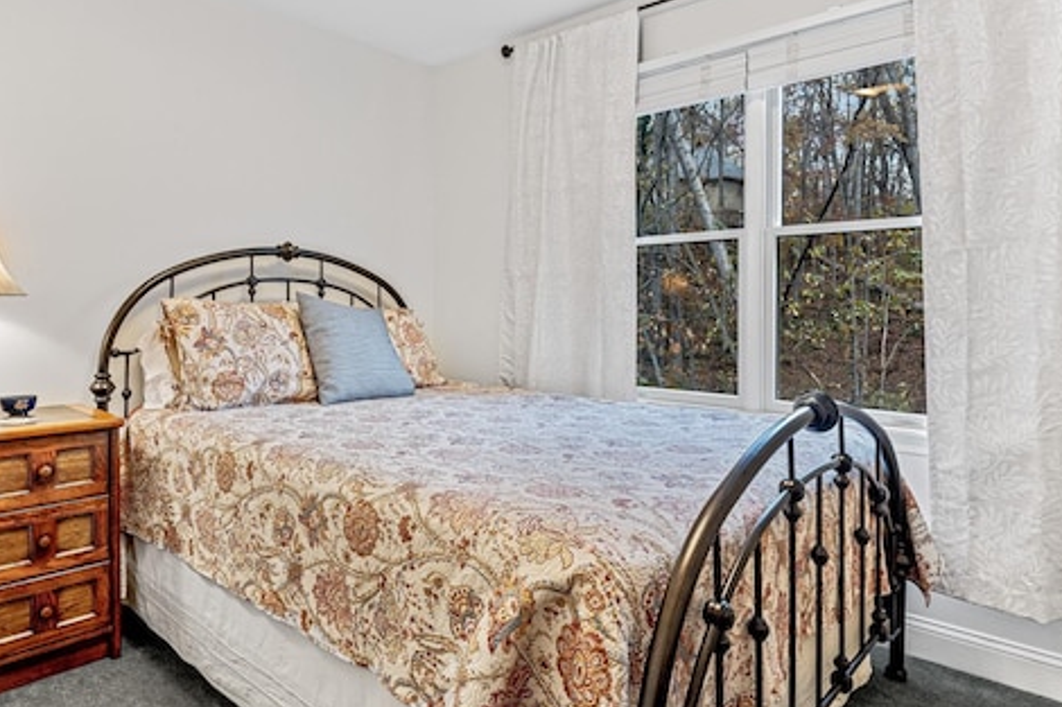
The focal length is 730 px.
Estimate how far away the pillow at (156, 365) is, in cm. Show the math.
Edge pixels: (155, 321), (160, 409)
Real size ≈ 33.4 cm
Size in the image = √((160 - 155)² + (409 - 321)²) = 88 px
Distance = focal length · real size / size in the image = 730 · 33.4 / 88 = 277.1 cm
